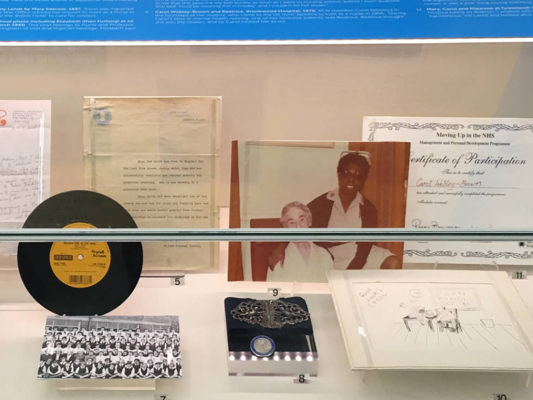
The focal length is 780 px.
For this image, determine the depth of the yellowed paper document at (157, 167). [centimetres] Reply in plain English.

Roughly 110.1 centimetres from the viewpoint.

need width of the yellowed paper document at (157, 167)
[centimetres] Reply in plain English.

19.3 centimetres wide.

